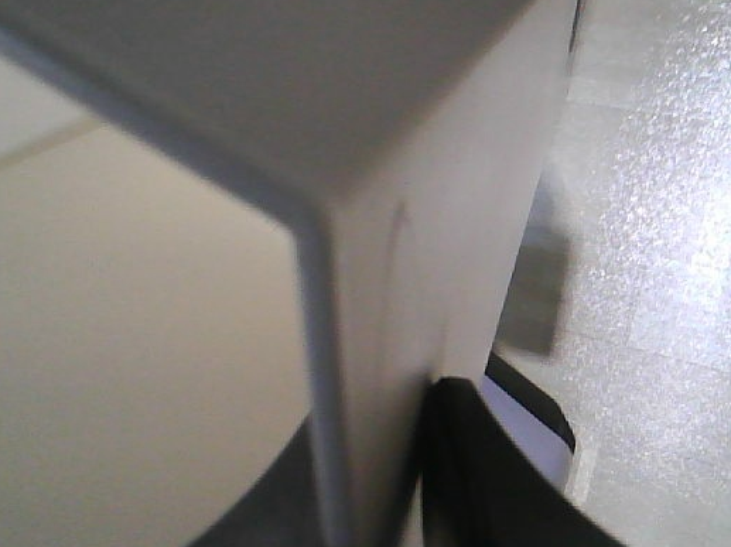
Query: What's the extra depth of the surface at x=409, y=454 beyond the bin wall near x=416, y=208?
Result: 1.0 inches
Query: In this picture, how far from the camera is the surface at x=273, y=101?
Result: 2.9 inches
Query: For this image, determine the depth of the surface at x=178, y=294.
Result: 13.3 inches
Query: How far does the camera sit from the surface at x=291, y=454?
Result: 3.6 inches
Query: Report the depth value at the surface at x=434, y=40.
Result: 4.1 inches
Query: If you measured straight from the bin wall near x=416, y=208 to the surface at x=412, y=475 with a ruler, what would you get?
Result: 2.1 inches
